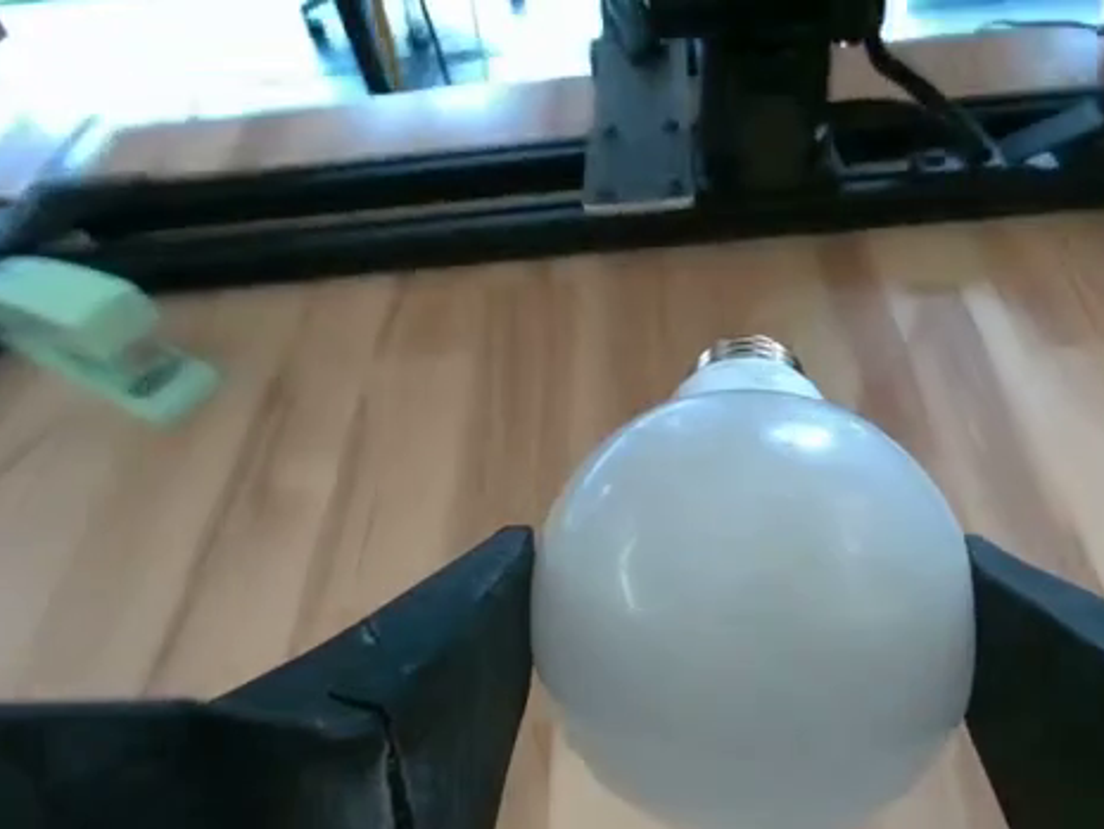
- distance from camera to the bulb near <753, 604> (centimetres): 8
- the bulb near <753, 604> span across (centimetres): 5
